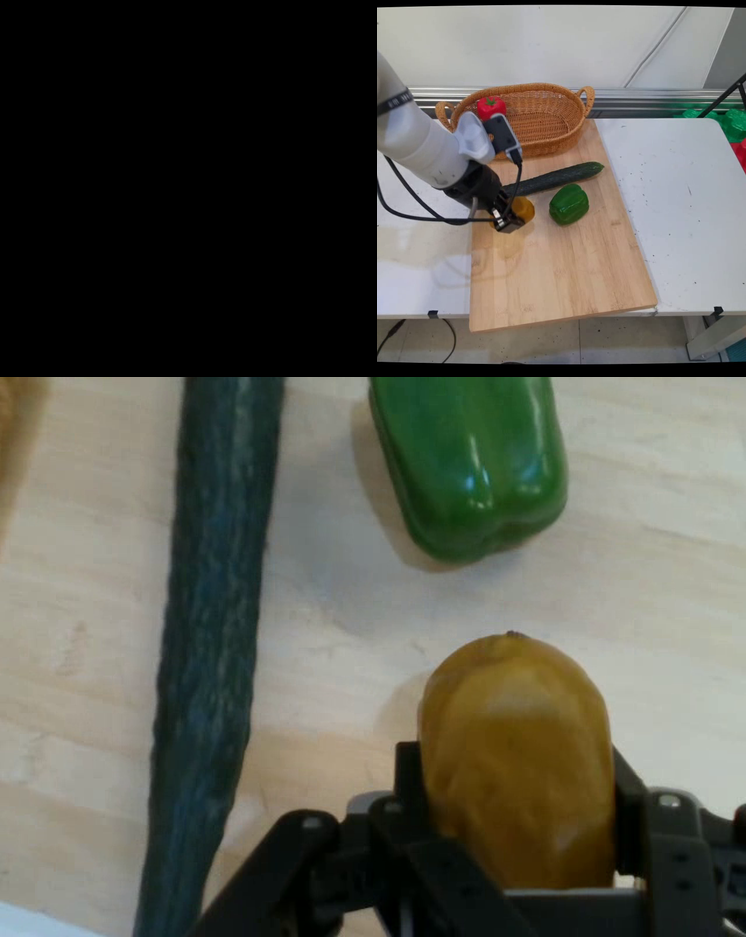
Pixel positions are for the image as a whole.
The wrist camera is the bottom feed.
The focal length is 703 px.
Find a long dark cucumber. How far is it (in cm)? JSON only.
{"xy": [211, 670], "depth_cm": 27.4}
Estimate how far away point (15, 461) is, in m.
0.325
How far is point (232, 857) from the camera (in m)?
0.292
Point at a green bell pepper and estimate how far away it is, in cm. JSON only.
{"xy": [471, 460], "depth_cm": 24.4}
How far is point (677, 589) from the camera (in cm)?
29.2
